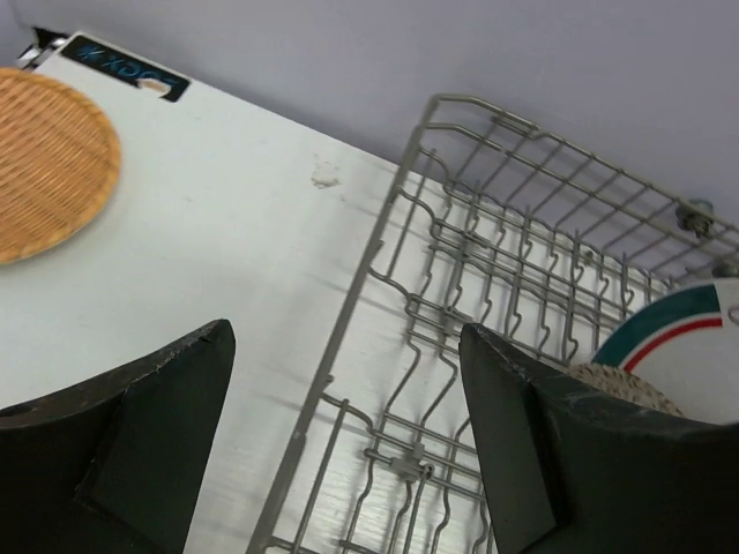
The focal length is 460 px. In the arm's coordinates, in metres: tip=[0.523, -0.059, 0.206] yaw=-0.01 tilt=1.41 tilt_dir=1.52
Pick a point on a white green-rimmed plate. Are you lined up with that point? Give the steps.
White green-rimmed plate: pixel (678, 343)
Where the gripper would land if it went straight down: (272, 438)
Gap right in the picture: about 0.263 m
Gap up in the picture: about 0.063 m
Picture right, in the arm's axes = (cos(yaw), sin(yaw)) = (cos(-0.01), sin(-0.01)) = (1.000, -0.010)
Picture up, in the arm's axes = (-sin(yaw), cos(yaw)) = (0.010, 1.000)
Move = gap right * picture right + gap up * picture up = 0.263 * (1.000, -0.010) + 0.063 * (0.010, 1.000) = (0.264, 0.060) m
Goal = tip + move = (0.523, -0.059) + (0.264, 0.060) = (0.787, 0.001) m
Distance to move = sqrt(0.264^2 + 0.060^2) = 0.271 m
Lined up (within 0.02 m)? 0.271 >= 0.02, so no
